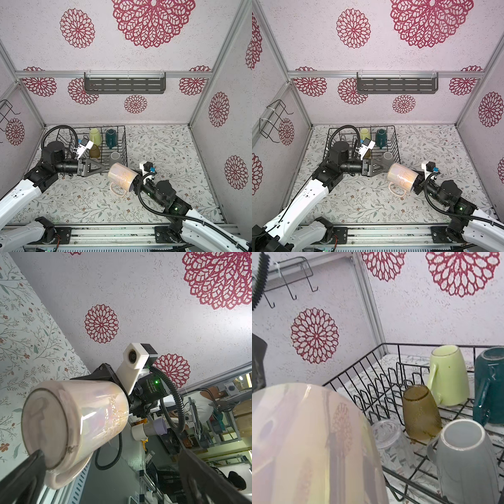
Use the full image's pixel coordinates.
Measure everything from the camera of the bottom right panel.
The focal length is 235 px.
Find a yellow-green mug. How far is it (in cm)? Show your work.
Pixel: (449, 377)
Edge pixels: (428, 379), (466, 372)
Apparent span = sqrt((466 - 428)^2 + (379 - 372)^2) = 39 px
Real span ≈ 8.2 cm
Depth = focal length * real span / apparent span = 235 * 8.2 / 39 = 49.4 cm
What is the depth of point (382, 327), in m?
0.940
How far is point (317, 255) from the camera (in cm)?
71.9
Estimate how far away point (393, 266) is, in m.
0.757
